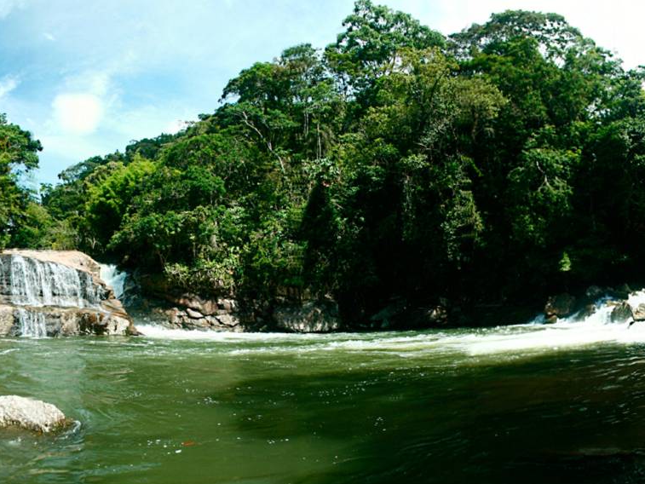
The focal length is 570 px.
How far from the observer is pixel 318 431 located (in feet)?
18.5

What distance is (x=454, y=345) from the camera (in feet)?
44.2

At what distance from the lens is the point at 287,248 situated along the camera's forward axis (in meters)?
23.5

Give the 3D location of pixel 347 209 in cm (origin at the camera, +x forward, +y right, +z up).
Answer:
(2424, 104, 139)

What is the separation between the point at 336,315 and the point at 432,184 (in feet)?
21.4

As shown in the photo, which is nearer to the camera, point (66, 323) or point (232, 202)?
point (66, 323)

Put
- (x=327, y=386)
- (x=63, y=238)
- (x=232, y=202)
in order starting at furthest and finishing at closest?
(x=63, y=238) → (x=232, y=202) → (x=327, y=386)

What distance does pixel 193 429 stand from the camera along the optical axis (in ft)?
19.2

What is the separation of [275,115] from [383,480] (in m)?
29.9

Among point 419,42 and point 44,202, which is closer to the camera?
point 419,42

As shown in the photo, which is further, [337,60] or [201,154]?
[337,60]

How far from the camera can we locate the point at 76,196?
4625 cm

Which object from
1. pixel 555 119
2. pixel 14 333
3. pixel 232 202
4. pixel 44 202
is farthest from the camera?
pixel 44 202

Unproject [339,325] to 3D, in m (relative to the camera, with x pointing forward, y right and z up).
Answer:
(23.31, 0.69, -3.40)

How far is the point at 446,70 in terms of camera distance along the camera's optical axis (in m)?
22.7

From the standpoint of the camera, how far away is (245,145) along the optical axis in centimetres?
3064

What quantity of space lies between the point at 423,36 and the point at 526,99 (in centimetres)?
2161

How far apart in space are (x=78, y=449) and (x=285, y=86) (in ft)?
105

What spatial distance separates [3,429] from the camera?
5.41 metres

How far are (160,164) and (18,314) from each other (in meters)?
15.0

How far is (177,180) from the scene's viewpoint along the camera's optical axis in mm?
25739

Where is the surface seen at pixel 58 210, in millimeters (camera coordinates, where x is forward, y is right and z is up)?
(44272, -20992, 2544)

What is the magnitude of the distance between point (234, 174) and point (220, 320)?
891cm
